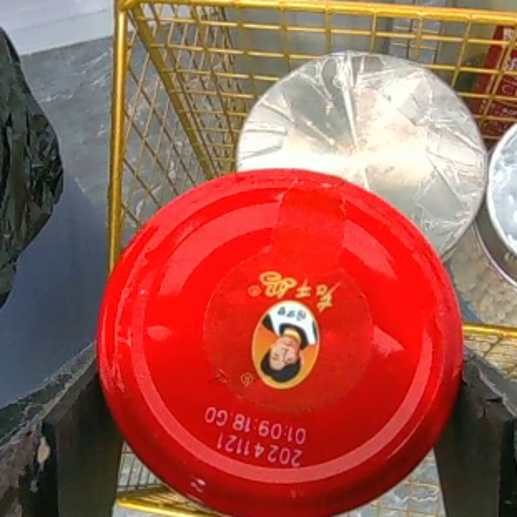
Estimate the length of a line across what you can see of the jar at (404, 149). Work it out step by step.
Physical size ≈ 6.6 cm
Edge pixels: (266, 91), (485, 184)
Size in the image = sqrt((485 - 266)^2 + (184 - 91)^2) = 238 px
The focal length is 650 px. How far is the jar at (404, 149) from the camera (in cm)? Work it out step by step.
Distance = focal length * physical size / size in the image = 650 * 6.6 / 238 = 18.0 cm
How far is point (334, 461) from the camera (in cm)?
10.9
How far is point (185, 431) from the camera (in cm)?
10.9
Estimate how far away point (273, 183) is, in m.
0.12
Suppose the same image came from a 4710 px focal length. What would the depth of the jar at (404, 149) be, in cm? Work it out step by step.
Distance = focal length * physical size / size in the image = 4710 * 6.6 / 238 = 130.6 cm
